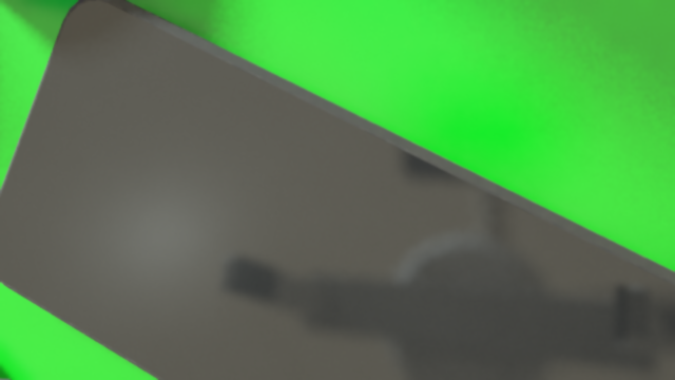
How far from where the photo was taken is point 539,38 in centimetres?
12.2

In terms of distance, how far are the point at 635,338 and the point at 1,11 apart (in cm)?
16.1

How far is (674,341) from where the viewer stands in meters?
0.113

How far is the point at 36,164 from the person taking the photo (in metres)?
0.141

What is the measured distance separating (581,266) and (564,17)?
49 mm

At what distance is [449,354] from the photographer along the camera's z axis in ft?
0.404

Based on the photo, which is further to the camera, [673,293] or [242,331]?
[242,331]

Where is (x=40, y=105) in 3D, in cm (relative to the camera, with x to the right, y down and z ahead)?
(-6.9, -2.0, 13.9)

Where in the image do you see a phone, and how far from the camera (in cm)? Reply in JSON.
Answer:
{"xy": [294, 231], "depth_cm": 12.8}

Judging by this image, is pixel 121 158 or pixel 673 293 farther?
pixel 121 158

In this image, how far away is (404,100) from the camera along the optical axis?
12.9 centimetres

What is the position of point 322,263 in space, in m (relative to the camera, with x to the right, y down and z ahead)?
(-0.003, 0.016, 0.127)

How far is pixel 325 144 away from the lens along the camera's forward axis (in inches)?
4.92

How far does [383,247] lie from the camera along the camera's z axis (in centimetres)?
12.4

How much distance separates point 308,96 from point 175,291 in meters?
0.053

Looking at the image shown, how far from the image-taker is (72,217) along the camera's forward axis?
140 millimetres
